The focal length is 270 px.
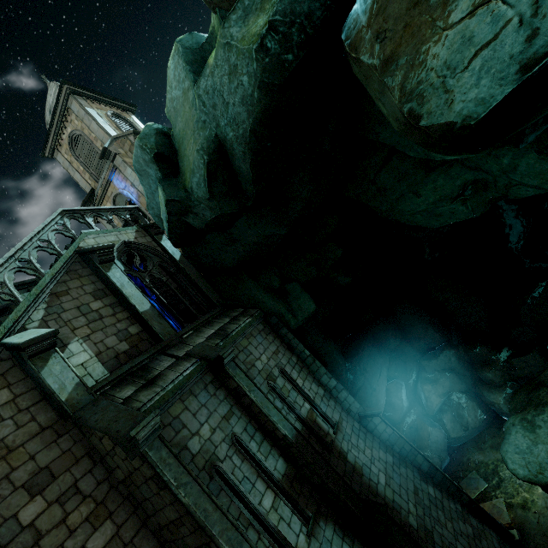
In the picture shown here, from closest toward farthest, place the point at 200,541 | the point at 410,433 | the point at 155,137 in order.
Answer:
the point at 200,541 < the point at 155,137 < the point at 410,433

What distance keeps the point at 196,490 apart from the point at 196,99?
348 inches

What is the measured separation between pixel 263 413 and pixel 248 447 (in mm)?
947

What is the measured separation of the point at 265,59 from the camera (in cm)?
492

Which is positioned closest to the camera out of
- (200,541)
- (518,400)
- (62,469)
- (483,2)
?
(483,2)

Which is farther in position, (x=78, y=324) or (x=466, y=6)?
(x=78, y=324)

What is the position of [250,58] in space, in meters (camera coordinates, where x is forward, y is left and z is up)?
(4.98, 0.43, 3.91)

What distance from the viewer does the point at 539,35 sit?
3061 mm

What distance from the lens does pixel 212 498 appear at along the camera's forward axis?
5801 mm

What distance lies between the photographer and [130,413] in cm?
623

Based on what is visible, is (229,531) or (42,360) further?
(42,360)

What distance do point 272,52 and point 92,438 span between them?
883 cm

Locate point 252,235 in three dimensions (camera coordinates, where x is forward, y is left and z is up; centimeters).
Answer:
(902, 72, 125)

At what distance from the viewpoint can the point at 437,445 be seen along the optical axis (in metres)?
16.1

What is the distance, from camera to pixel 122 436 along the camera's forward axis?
223 inches

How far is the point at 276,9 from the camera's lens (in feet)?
15.3

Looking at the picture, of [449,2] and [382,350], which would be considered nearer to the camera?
[449,2]

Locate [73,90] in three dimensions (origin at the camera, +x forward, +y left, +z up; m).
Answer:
(18.31, 13.42, 12.28)

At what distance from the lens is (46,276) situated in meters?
8.25

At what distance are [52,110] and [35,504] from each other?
2521 centimetres

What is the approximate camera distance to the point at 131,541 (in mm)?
5770

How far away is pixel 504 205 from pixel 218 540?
61.9ft

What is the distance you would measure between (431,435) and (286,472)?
12.9 m
